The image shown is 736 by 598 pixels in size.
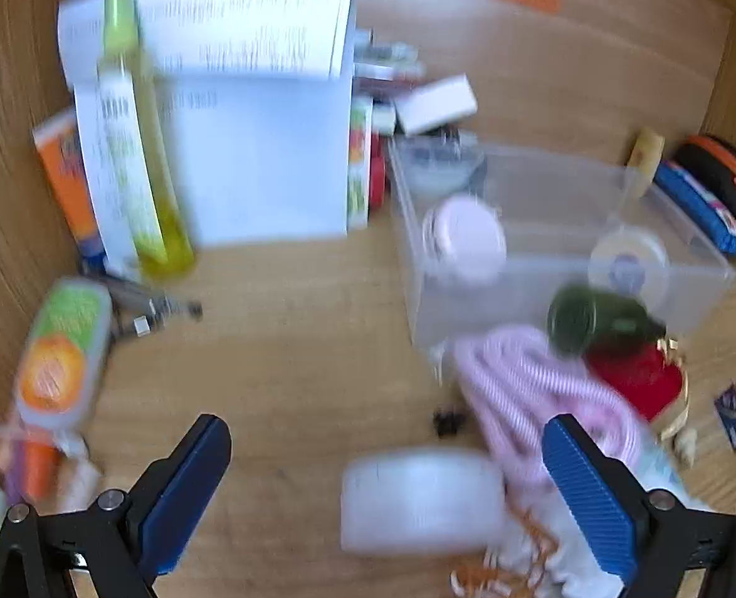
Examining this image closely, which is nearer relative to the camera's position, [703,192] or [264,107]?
[264,107]

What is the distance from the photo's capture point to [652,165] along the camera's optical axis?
378mm

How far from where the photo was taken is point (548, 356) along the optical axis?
7.51 inches

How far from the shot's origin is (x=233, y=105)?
0.235m

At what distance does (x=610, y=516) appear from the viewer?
60mm

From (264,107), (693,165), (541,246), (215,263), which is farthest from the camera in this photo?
(693,165)

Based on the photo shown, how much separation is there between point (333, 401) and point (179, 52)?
23.1 cm

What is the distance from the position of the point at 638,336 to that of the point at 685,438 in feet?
0.272

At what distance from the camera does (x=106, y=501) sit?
0.062 meters

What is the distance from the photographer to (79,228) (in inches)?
9.72

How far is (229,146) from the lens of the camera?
25.5 cm

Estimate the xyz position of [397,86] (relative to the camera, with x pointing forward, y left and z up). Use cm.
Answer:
(25.7, -2.0, 15.9)

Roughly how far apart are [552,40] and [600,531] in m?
0.447

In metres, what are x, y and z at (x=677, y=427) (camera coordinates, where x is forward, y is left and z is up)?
(0.187, -0.209, -0.087)

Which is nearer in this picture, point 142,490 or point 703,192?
point 142,490

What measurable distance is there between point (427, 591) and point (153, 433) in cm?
16.3

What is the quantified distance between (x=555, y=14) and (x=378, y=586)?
1.643ft

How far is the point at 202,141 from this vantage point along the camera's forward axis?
249 mm

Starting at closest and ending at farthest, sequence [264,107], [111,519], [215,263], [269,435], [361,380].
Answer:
[111,519], [269,435], [361,380], [264,107], [215,263]

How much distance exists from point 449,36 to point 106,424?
43.4cm

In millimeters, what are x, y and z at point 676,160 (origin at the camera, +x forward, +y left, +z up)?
(410, -457, 213)

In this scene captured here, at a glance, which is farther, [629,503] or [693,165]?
[693,165]

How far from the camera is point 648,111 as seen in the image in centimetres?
36.7
